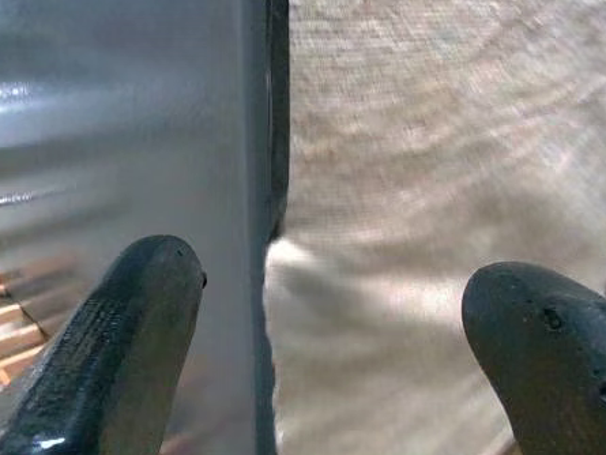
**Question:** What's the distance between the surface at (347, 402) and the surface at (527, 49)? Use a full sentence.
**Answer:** Taking depth into account, the surface at (347, 402) and the surface at (527, 49) are 14.9 cm apart.

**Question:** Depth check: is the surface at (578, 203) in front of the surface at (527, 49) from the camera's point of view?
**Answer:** no

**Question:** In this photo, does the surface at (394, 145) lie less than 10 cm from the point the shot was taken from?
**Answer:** no

